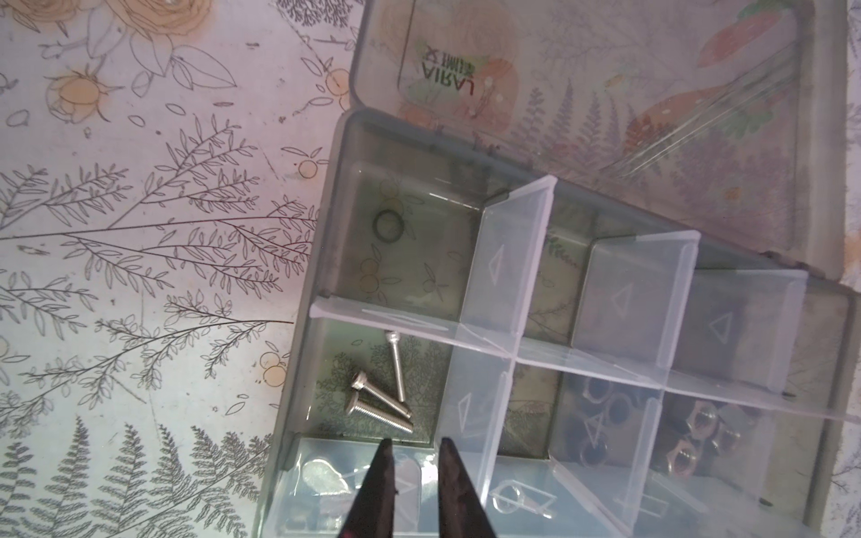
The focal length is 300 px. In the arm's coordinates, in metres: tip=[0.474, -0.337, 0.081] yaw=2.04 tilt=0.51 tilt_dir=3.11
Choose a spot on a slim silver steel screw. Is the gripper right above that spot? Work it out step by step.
Slim silver steel screw: at (360, 383)
Spot straight below the gripper: (390, 382)
Offset right in the picture ≈ -0.016 m
Offset up in the picture ≈ 0.002 m
Picture right, in the arm's axes = (cos(yaw), sin(yaw)) = (cos(2.04), sin(2.04)) = (-0.452, 0.892)
Picture up, in the arm's axes = (-sin(yaw), cos(yaw)) = (-0.892, -0.452)
Move = offset right × picture right + offset up × picture up = -0.016 × (-0.452, 0.892) + 0.002 × (-0.892, -0.452) = (0.005, -0.015) m
New position = tip + move = (0.474, -0.337) + (0.005, -0.015) = (0.479, -0.352) m
Distance to move = √(0.005² + (-0.015)²) = 0.016 m
Lined up (within 0.02 m)? 0.016 < 0.02, so yes
